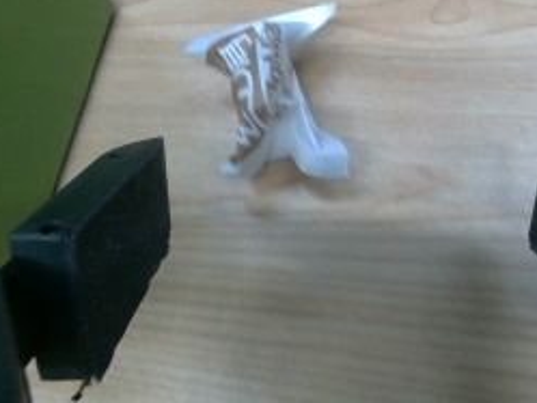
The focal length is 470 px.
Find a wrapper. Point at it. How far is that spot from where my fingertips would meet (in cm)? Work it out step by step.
Where the fingertips would meet: pixel (340, 180), depth ≈ 11.2 cm
Wrapper: pixel (249, 50), depth ≈ 12.2 cm
Forward = object depth − fingertip depth = 12.2 − 11.2 = 1.0 cm
Right of the fingertips ≈ -2.3 cm
Down from the fingertips ≈ -3.3 cm
Straight-line distance = √(forward² + right² + down²) = √(1.0² + (-2.3)² + (-3.3)²) = 4.1 cm
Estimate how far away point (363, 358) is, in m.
0.12
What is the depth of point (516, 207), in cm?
12.4
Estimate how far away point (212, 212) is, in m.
0.14
